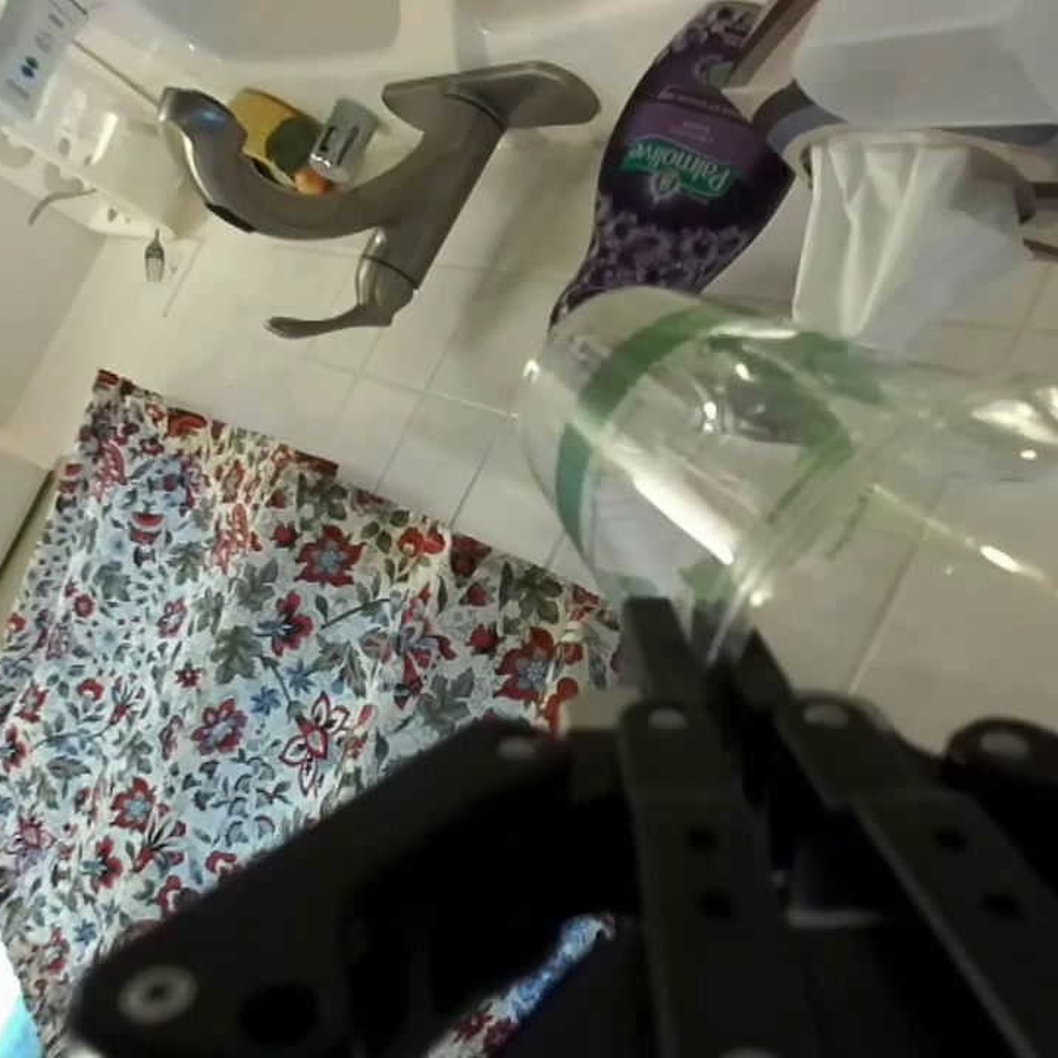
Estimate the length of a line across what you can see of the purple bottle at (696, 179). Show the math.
Real size ≈ 10.5 cm
Endpoints: (604, 150), (778, 206)
Apparent size = √((778 − 604)² + (206 − 150)²) = 183 px
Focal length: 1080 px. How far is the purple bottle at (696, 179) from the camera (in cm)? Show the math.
Distance = focal length × real size ÷ apparent size = 1080 × 10.5 ÷ 183 = 62.0 cm
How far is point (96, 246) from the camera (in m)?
1.93
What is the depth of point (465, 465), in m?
0.87
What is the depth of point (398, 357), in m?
1.01
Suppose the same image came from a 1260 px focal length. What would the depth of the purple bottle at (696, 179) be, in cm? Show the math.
Distance = focal length × real size ÷ apparent size = 1260 × 10.5 ÷ 183 = 72.3 cm
